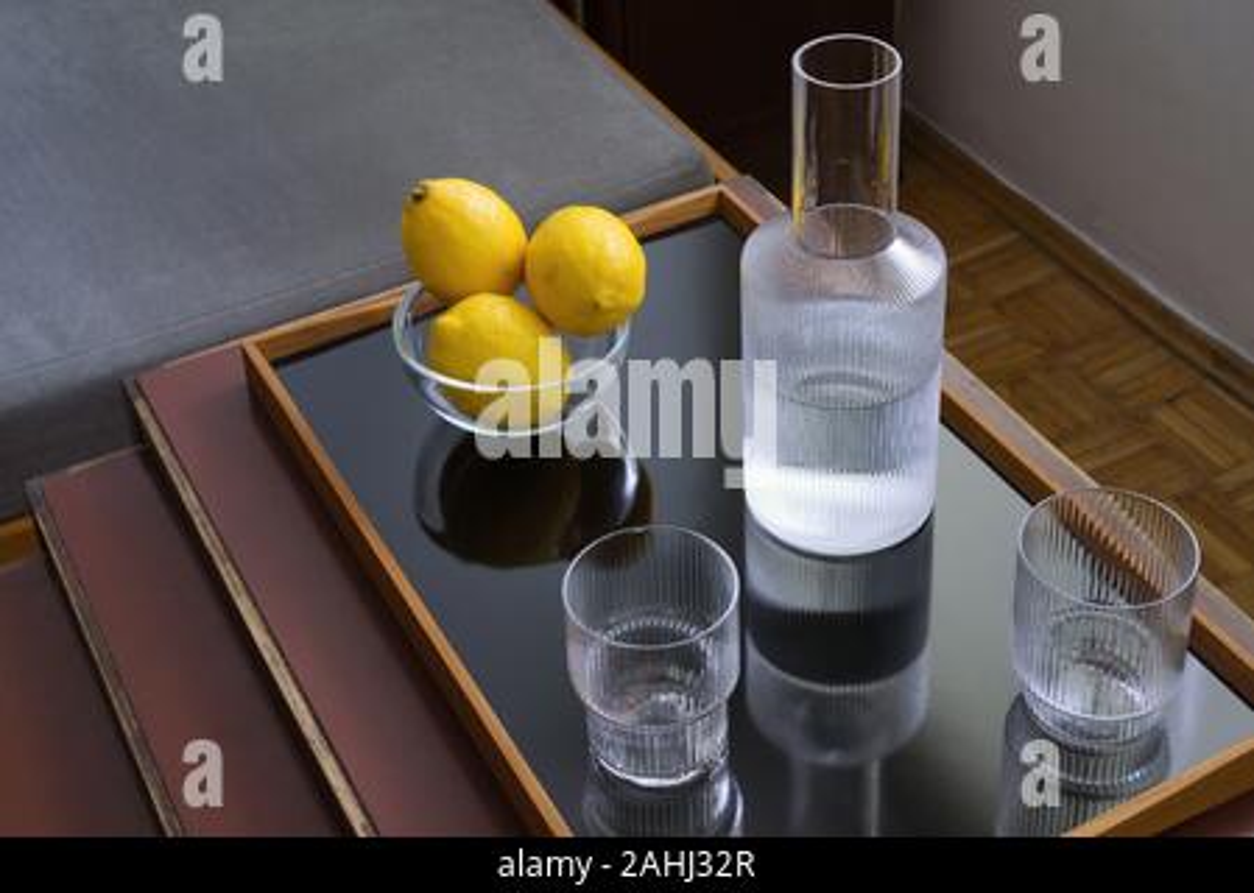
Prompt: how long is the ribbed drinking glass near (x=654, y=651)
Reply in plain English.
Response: It comes to about 0.4 ft.

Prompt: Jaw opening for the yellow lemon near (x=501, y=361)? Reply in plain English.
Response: About 0.2 ft.

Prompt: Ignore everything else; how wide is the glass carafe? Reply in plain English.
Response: Roughly 0.3 ft.

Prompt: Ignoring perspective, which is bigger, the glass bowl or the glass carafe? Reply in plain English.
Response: I think the glass carafe.

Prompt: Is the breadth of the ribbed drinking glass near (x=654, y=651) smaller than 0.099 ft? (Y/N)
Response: N.

